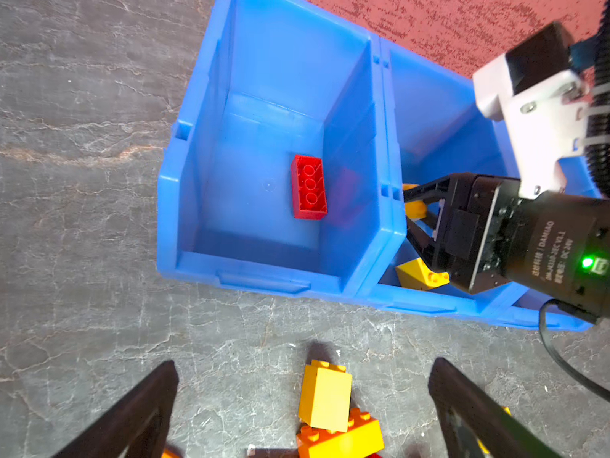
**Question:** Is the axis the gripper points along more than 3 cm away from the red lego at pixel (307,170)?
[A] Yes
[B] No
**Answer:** [B]

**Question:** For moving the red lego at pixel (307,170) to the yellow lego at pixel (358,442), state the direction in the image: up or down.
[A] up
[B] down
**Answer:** [B]

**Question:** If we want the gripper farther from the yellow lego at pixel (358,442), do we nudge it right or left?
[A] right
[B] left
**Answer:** [B]

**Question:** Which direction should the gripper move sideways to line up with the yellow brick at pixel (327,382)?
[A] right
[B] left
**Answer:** [A]

